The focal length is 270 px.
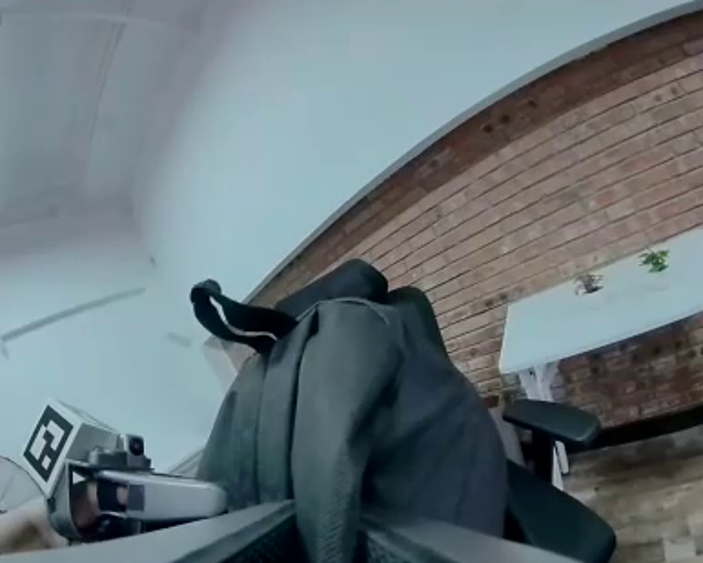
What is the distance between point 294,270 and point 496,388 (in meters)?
1.179

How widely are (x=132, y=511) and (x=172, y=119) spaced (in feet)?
7.321

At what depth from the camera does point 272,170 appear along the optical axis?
1325 mm

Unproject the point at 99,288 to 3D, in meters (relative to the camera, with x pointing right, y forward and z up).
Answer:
(-1.870, 1.613, 0.062)

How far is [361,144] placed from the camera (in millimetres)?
1098

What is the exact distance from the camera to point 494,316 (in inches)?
41.48

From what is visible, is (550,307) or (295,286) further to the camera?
(295,286)

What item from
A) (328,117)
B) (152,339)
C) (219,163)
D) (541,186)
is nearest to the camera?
(541,186)

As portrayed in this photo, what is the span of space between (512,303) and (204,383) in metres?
2.101

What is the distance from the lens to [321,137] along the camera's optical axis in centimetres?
116.9

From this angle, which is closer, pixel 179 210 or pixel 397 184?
pixel 397 184

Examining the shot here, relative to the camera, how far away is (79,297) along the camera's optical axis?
4.831 feet

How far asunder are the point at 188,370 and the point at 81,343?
2.691ft

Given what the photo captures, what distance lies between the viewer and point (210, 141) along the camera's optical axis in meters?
1.487

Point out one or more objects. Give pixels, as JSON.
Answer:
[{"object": "bag", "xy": [366, 398]}]

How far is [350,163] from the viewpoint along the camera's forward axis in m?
1.133

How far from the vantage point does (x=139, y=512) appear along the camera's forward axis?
4.84 inches

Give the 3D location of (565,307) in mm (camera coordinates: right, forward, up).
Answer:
(593, 676, -39)
